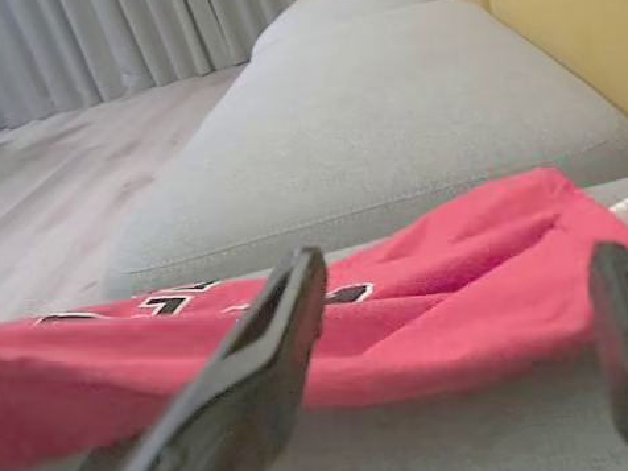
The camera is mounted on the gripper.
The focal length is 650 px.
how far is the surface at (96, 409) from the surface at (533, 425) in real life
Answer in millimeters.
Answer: 170 millimeters
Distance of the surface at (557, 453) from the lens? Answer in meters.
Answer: 0.219 meters
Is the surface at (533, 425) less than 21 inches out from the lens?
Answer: Yes
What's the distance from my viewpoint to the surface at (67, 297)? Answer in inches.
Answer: 60.0 inches
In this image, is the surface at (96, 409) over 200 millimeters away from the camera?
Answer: Yes
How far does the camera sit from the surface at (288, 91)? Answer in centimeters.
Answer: 95.5 centimeters
